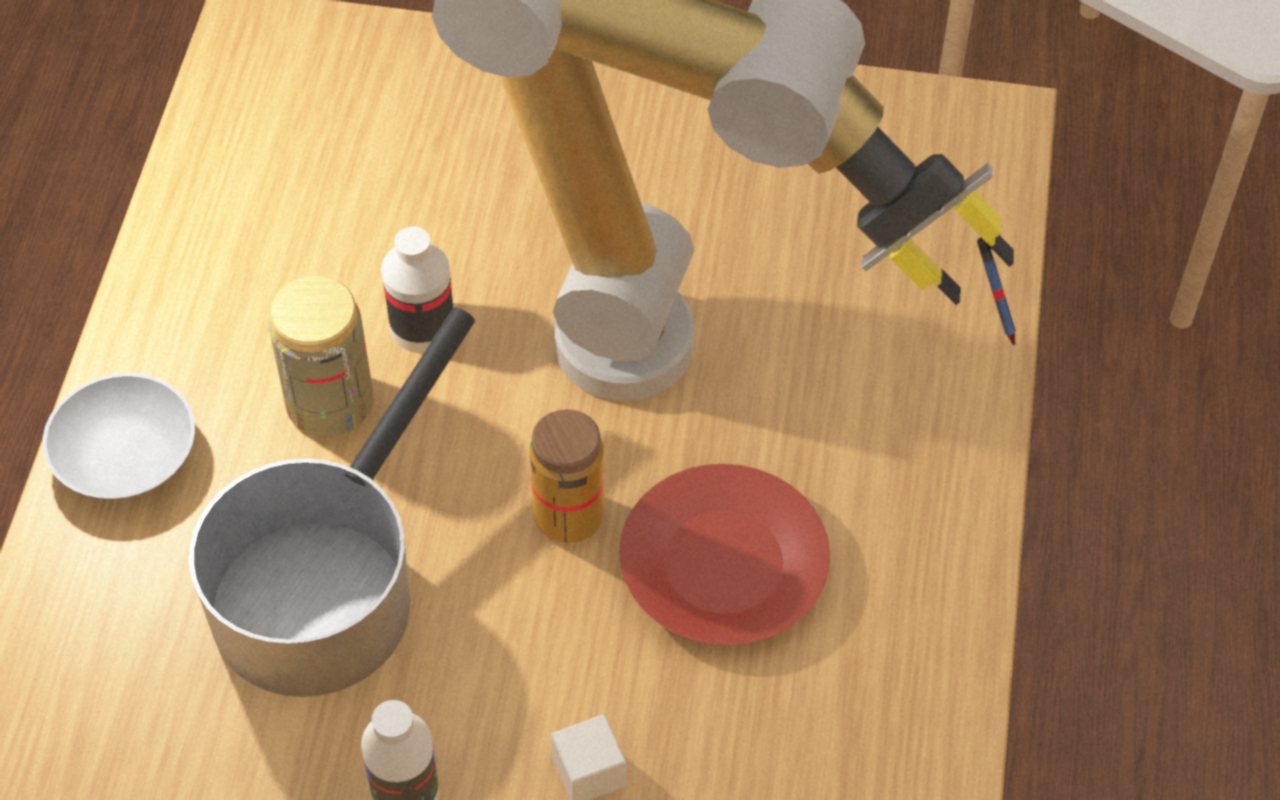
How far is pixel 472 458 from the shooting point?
1.987m

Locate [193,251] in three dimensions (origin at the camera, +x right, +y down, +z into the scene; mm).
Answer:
(-411, -137, 2115)

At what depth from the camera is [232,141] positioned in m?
2.191

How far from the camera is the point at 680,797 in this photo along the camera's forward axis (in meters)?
1.807

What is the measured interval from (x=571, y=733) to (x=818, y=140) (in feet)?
1.625

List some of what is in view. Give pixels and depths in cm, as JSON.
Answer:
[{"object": "bowl", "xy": [118, 436], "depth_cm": 199.3}, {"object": "pen", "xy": [997, 290], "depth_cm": 181.8}]

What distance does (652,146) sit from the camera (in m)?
2.191

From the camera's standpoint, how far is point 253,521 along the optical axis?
191.1 centimetres

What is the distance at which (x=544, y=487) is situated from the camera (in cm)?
187.3

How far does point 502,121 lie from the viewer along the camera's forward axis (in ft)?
7.244

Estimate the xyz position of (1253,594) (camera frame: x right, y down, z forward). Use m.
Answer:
(0.712, 0.226, 2.669)

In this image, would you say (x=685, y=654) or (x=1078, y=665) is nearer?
(x=685, y=654)

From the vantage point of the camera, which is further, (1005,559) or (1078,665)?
(1078,665)

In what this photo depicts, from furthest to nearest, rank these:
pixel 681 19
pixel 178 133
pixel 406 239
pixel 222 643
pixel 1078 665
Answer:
1. pixel 1078 665
2. pixel 178 133
3. pixel 406 239
4. pixel 222 643
5. pixel 681 19

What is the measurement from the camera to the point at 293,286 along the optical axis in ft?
6.292

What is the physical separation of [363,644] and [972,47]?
164.7cm

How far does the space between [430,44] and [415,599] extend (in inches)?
24.72

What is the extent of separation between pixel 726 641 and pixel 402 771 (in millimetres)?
299
